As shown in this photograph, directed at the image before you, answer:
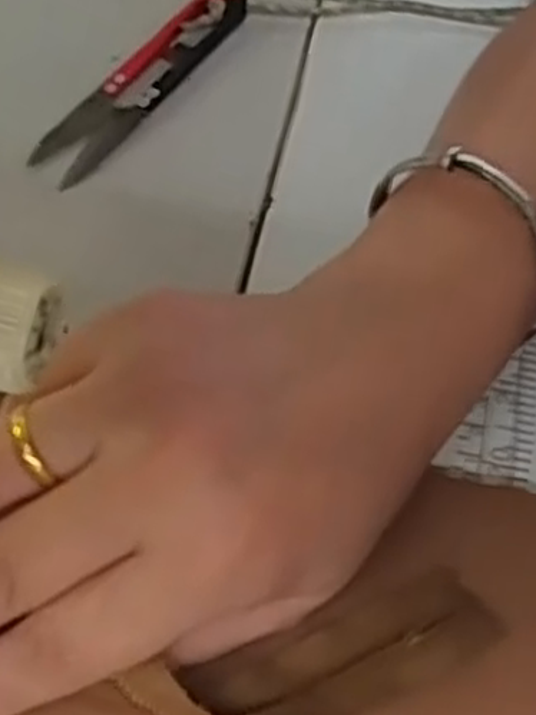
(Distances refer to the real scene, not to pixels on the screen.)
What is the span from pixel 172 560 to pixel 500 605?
0.101 metres

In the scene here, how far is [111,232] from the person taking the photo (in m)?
0.335

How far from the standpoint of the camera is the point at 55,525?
228mm

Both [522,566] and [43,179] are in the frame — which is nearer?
[522,566]

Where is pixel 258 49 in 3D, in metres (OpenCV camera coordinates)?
(-0.003, -0.115, 0.381)

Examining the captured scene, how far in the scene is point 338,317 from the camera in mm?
257

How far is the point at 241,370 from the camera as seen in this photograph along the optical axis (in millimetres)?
236

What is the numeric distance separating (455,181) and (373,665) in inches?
5.16

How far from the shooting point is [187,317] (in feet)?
0.791

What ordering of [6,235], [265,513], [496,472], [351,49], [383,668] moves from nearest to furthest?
1. [265,513]
2. [383,668]
3. [496,472]
4. [6,235]
5. [351,49]

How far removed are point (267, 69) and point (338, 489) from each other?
0.195 m

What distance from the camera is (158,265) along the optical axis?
337 millimetres

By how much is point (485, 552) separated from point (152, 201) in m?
0.156

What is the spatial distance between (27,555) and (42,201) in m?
0.141

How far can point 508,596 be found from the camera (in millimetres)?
271

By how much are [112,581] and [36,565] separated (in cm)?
1.8

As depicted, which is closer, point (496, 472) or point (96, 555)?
point (96, 555)

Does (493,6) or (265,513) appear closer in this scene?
(265,513)

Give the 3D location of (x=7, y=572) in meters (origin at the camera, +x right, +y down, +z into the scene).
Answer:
(-0.057, 0.047, 0.228)

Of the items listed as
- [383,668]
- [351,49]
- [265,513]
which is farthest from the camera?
[351,49]

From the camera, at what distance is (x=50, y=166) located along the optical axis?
13.28 inches

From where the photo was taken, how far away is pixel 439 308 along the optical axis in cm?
25.9

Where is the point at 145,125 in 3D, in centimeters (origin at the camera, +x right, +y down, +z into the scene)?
(-4.1, -7.9, 35.1)
